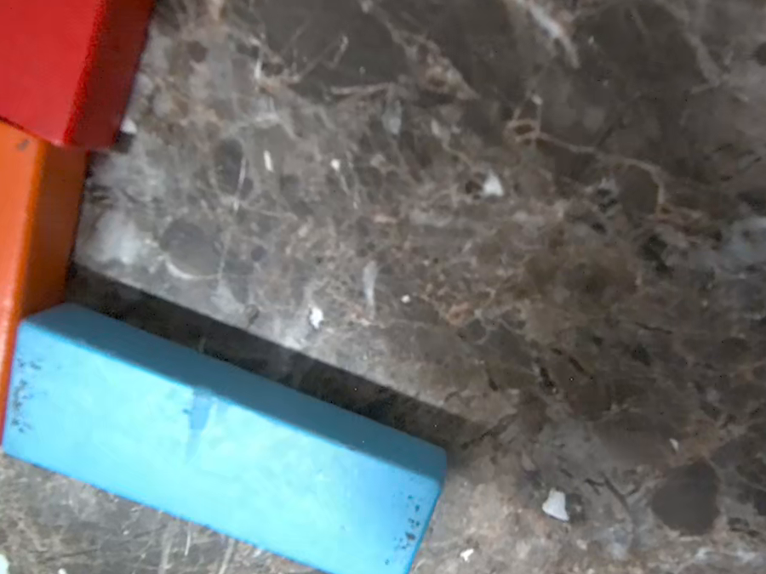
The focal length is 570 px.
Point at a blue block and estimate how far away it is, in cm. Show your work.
Position in the image: (141, 417)
Edges: (12, 368), (427, 524)
Span in the image = √((427 − 12)² + (524 − 368)²) = 443 px
Actual span ≈ 8.6 cm
Distance from the camera = focal length × actual span / span in the image = 570 × 8.6 / 443 = 11.1 cm
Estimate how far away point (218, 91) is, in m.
0.111
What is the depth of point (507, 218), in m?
0.116
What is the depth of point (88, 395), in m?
0.113
